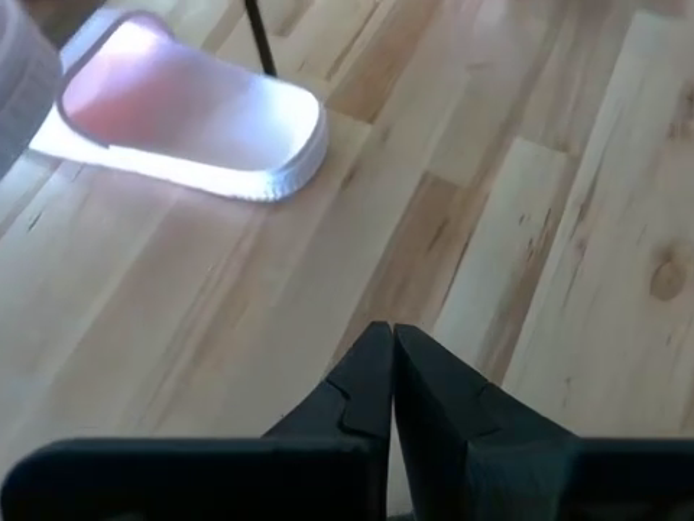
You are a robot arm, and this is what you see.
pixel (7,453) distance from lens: 24.5cm
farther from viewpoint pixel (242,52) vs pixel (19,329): Pixel (242,52)
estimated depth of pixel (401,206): 28.7cm
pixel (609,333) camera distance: 25.0cm
